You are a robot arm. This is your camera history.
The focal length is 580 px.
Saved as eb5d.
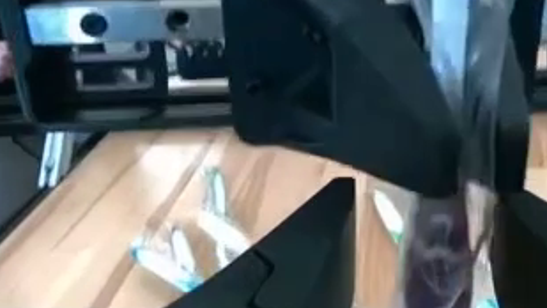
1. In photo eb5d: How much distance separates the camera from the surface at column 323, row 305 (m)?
0.072 m
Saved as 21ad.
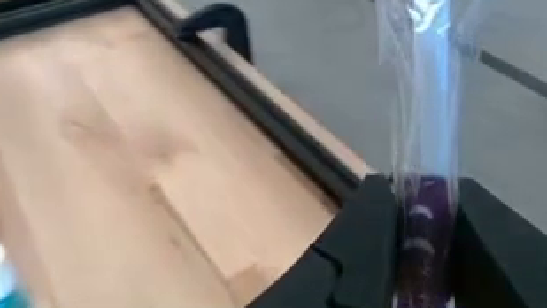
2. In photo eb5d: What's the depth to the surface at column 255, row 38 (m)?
0.133 m
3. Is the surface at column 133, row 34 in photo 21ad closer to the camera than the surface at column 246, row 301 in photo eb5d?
No
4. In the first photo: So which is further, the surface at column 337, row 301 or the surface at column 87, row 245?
The surface at column 87, row 245
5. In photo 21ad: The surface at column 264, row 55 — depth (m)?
2.203 m
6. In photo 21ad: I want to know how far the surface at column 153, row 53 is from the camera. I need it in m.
0.616 m
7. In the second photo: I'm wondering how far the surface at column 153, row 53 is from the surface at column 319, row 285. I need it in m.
0.577 m
